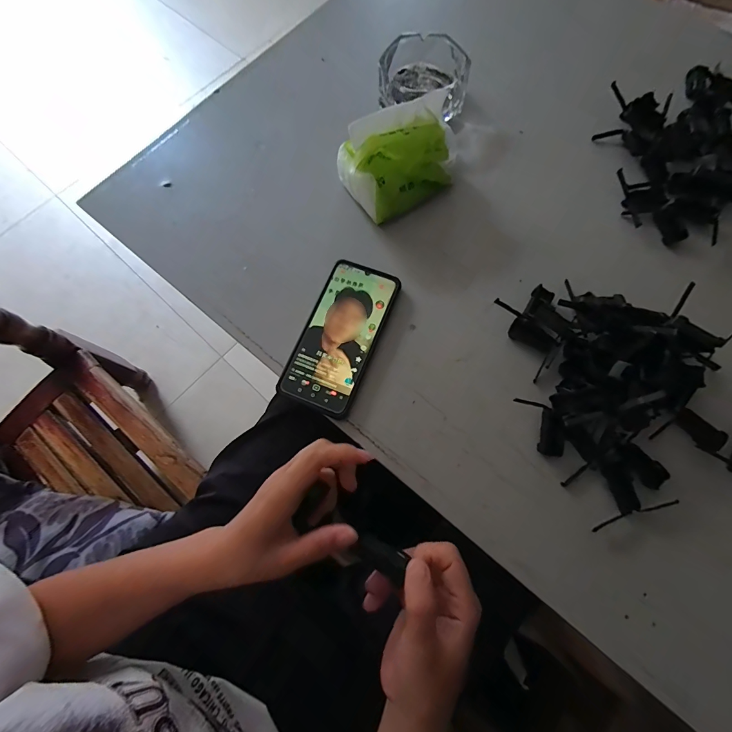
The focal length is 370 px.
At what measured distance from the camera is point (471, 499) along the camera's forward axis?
0.353 m

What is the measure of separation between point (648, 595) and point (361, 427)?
0.988 feet

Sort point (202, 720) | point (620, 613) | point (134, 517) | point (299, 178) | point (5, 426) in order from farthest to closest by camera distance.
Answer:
point (5, 426) > point (134, 517) > point (299, 178) > point (620, 613) > point (202, 720)

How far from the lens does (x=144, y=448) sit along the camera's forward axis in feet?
2.068

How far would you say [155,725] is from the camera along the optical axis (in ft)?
0.738

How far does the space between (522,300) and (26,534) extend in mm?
730

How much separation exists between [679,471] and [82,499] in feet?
2.594

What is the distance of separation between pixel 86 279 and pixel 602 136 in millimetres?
1303

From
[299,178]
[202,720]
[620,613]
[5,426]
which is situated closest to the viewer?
[202,720]

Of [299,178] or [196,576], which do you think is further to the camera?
[299,178]

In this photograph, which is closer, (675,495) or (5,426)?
(675,495)

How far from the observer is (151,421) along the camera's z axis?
0.664m

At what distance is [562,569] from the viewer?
0.334 m

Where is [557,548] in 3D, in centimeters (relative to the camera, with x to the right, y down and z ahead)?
(17.7, 16.8, 33.8)

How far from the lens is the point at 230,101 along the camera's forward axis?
50.1 cm

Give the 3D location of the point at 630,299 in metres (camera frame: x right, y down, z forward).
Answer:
(0.284, -0.071, 0.394)

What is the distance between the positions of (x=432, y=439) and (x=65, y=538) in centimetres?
55.0

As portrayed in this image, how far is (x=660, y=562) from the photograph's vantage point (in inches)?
13.21

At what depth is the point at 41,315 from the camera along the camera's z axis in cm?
105.2

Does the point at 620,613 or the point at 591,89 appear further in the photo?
the point at 591,89

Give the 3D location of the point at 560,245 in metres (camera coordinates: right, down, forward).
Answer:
(0.227, -0.141, 0.429)

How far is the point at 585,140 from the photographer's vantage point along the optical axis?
47.7 cm

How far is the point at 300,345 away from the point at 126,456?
45.1cm
